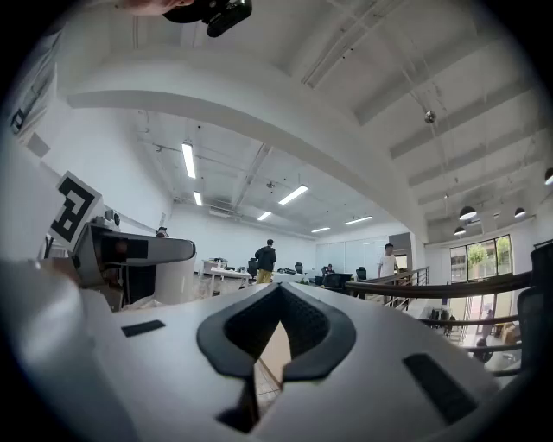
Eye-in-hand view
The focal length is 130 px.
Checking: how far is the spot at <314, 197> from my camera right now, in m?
5.13 m.
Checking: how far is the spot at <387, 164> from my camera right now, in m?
2.26 m.
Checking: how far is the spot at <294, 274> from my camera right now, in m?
4.26 m.
